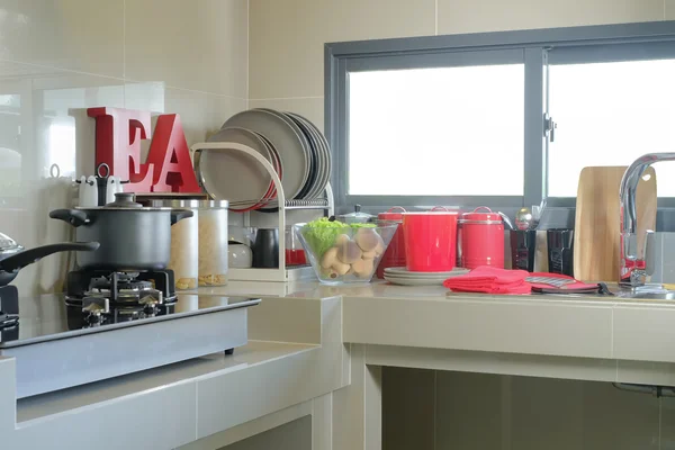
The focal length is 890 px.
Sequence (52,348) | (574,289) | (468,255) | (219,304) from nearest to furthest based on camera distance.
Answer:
1. (52,348)
2. (219,304)
3. (574,289)
4. (468,255)

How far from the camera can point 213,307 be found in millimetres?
1617

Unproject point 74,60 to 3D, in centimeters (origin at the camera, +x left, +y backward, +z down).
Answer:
(61, -208, -38)

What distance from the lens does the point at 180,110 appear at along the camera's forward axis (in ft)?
8.18

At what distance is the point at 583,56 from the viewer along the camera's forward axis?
2551 millimetres

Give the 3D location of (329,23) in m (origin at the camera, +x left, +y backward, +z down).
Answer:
(0.03, -2.76, -0.63)

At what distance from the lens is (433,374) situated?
8.95 ft

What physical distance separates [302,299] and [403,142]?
991mm

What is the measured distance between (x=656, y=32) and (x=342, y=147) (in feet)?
3.20

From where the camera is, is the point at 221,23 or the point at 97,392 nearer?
the point at 97,392

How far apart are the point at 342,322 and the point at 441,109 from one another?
0.99 m

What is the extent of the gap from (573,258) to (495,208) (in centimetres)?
32

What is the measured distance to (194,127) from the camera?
2.57 meters

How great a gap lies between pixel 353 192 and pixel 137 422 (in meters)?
1.56

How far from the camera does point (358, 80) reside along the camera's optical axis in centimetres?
282

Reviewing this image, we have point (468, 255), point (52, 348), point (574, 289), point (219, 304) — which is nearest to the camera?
point (52, 348)

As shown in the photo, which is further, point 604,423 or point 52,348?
point 604,423

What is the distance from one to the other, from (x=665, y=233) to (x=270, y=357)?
123 cm

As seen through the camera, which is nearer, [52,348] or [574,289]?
[52,348]

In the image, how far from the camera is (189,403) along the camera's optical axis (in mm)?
1483

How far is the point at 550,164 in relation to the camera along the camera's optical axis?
8.58 feet

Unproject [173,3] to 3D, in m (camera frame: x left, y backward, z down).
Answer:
(0.45, -2.46, -0.61)

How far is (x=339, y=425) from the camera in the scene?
78.8 inches
